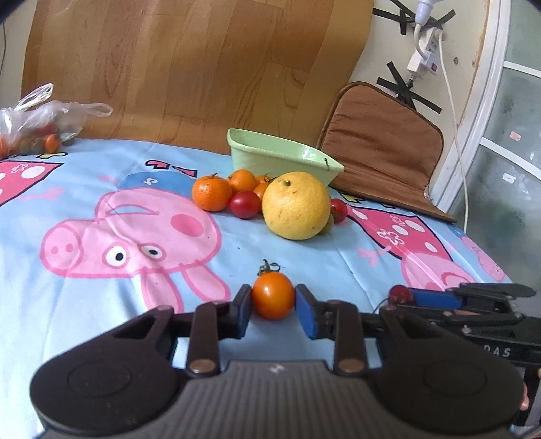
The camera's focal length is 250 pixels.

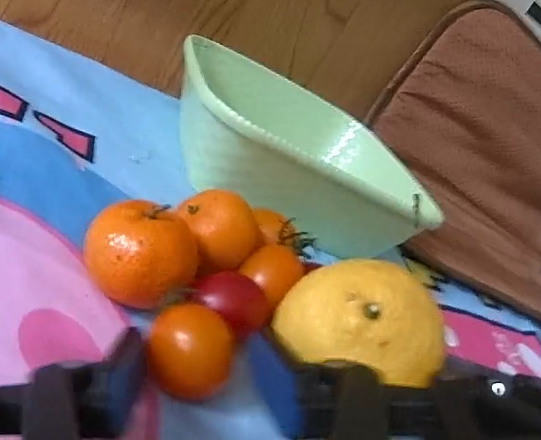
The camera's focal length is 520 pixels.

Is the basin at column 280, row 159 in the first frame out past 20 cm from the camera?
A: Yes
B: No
A
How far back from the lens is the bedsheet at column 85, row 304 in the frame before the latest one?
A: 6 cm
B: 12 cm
B
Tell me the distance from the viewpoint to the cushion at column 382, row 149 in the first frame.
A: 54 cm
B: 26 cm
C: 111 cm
A
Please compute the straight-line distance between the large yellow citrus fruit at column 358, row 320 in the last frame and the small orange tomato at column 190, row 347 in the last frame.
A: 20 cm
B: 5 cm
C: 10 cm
B
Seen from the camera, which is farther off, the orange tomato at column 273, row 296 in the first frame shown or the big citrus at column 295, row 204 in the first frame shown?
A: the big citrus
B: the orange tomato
A
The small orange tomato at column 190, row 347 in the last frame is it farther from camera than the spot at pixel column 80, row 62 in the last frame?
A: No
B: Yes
A
